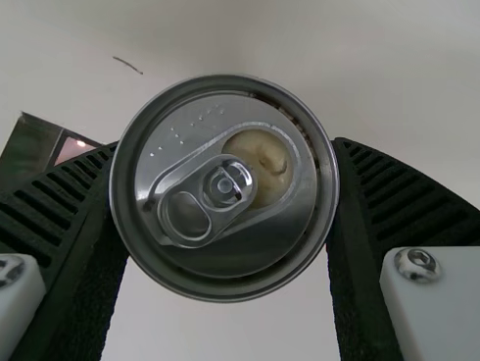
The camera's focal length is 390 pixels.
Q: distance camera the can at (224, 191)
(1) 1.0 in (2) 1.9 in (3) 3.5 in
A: 3
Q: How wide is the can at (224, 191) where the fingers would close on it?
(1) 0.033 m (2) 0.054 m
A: 2
